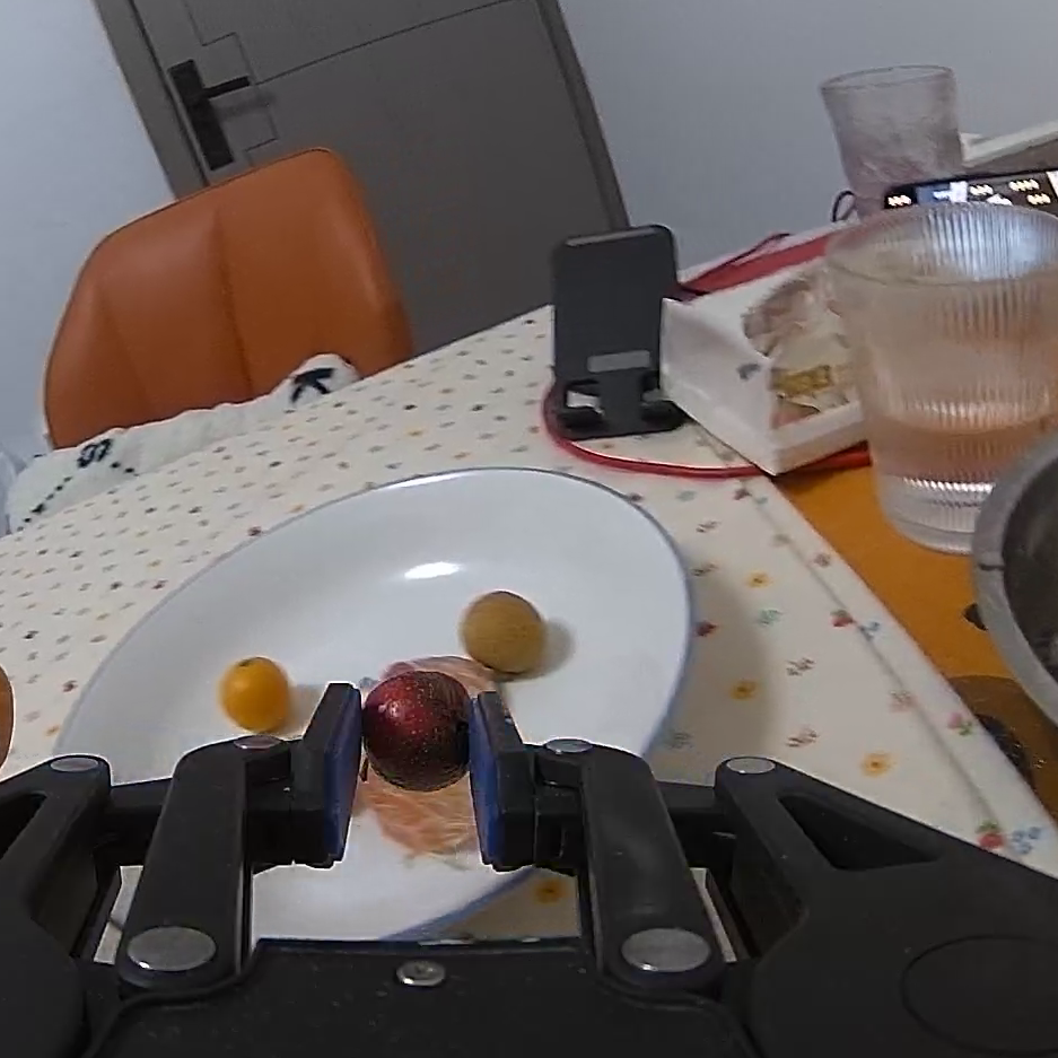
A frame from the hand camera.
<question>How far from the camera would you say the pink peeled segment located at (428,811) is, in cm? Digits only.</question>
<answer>21</answer>
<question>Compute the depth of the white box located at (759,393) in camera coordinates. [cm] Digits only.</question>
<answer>29</answer>
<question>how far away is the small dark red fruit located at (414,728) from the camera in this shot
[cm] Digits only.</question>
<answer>13</answer>
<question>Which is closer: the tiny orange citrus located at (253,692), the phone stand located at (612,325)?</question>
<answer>tiny orange citrus</answer>
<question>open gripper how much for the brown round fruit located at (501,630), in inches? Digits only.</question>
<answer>1</answer>
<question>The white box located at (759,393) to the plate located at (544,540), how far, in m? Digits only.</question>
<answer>0.10</answer>
